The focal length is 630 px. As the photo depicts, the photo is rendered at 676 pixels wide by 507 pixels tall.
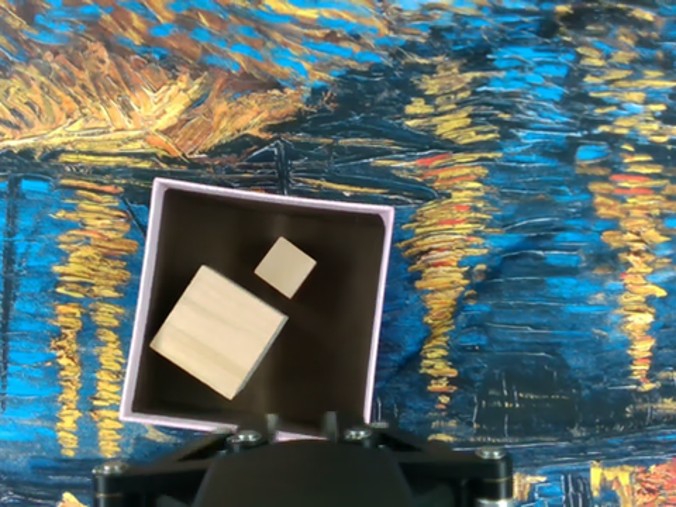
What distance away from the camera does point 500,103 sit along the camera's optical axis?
462 millimetres

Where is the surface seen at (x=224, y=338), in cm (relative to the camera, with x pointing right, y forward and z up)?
(-7.0, 38.9, -5.3)

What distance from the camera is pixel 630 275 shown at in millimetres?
456

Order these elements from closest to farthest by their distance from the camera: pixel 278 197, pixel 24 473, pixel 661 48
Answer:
1. pixel 278 197
2. pixel 24 473
3. pixel 661 48

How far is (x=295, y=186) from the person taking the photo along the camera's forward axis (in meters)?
0.455

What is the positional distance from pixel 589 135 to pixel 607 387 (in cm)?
17.8

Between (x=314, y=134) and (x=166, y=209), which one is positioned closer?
(x=166, y=209)

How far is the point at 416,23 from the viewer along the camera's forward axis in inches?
18.44

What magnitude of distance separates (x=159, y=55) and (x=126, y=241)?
0.138 m

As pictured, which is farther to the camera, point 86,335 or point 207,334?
point 86,335

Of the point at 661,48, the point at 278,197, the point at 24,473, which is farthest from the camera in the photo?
the point at 661,48

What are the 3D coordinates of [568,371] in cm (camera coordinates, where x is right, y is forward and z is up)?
(15.9, 45.0, -8.2)

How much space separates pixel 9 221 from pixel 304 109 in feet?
0.746

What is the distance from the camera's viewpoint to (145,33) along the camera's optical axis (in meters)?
0.461

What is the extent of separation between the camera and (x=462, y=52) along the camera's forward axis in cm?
46.7

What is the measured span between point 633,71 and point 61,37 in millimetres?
413

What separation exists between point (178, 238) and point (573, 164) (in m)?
0.283

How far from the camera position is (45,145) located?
0.454 m

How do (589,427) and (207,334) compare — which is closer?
(207,334)

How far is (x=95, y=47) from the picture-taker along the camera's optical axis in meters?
0.458

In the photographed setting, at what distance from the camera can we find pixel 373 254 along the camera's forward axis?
1.461 ft

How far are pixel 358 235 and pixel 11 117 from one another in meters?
0.266

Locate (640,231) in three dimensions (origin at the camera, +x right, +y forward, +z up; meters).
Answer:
(0.211, 0.458, 0.015)
